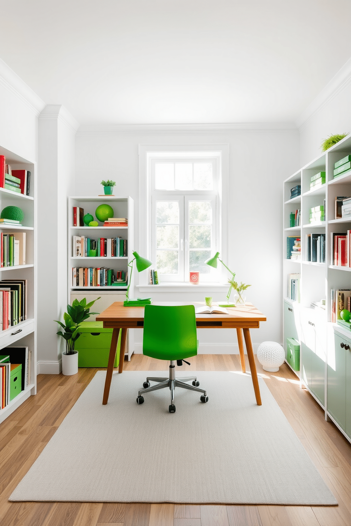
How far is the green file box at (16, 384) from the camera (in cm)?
282.6
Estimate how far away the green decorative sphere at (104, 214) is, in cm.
409.0
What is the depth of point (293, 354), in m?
3.461
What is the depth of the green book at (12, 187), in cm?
271.5
